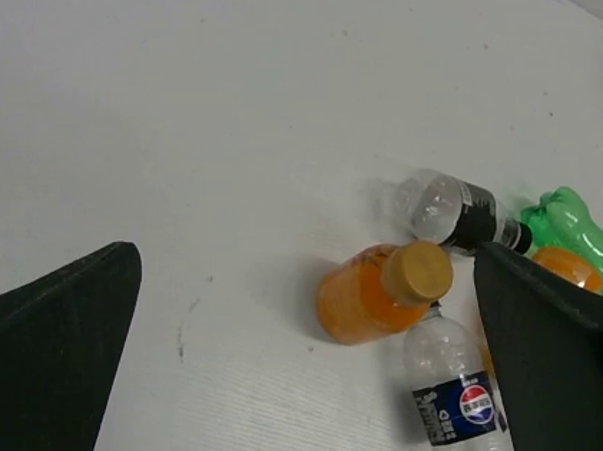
L/R of the yellow cap at 417,277 w.r.t. gripper: Right.
left/right shift for the orange bottle at 383,291: 41 mm right.
forward gap from the gripper tips along the gripper's axis to the orange bottle at 383,291: 93 mm.
the green bottle at 563,224 horizontal side vs hand: Right.
TCP approach offset of the labelled bottle at 443,209: 185 mm.
the labelled bottle at 443,209 lateral displacement from the jaws: 96 mm right.
forward reach from the gripper tips to the yellow cap at 417,277: 91 mm.
